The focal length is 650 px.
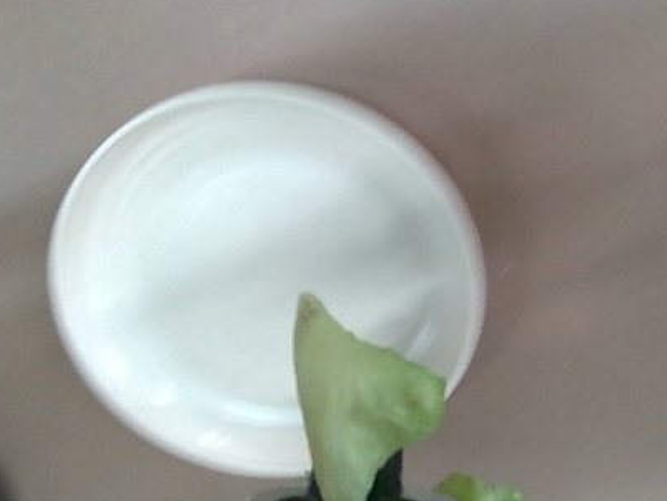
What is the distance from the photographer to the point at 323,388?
141mm

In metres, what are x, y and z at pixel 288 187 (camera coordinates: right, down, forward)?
(-0.020, -0.030, 0.306)

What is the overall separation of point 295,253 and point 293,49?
9.6 cm

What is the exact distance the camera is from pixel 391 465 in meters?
0.141

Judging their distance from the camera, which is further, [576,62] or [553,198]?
[553,198]

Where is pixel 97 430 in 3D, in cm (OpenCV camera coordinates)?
(-12.9, 9.9, 37.5)

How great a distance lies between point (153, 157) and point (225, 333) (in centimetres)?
9.6

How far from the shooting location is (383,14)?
10.91 inches

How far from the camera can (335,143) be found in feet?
0.955

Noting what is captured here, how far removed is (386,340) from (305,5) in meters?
0.164

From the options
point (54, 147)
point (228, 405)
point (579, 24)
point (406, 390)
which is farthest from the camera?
point (228, 405)

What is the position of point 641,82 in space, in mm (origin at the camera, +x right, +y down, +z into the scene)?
(139, -76, 274)

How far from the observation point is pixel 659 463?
34.9 centimetres

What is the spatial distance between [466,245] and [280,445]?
14.8 cm

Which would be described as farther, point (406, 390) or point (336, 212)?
point (336, 212)

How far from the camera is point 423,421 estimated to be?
14.3cm

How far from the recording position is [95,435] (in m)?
0.376

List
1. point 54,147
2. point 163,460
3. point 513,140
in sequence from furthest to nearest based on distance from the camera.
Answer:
1. point 163,460
2. point 54,147
3. point 513,140

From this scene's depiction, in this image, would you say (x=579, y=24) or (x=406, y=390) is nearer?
(x=406, y=390)

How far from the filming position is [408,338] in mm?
323

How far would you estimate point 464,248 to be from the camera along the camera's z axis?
292 mm

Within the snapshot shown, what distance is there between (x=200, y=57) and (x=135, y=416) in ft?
0.597
